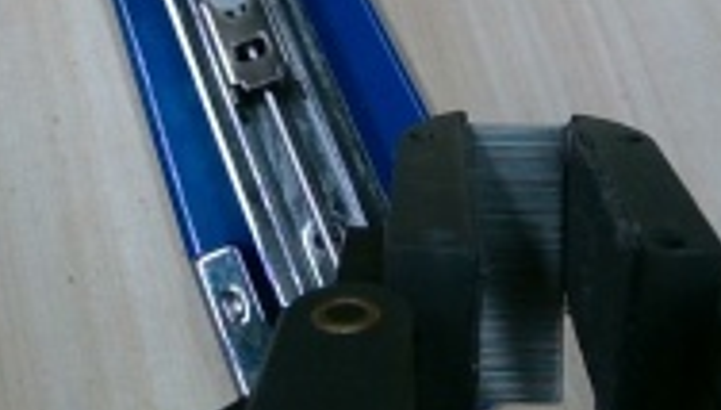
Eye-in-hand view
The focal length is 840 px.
(1) What distance is pixel (496, 109) from the camera at?
Solution: 18.3cm
(2) Give the depth of pixel (523, 162) relative to the camera.
Solution: 10.3cm
(3) In terms of distance to the camera, which is greater: pixel (500, 227) or pixel (692, 273)?
Solution: Pixel (500, 227)
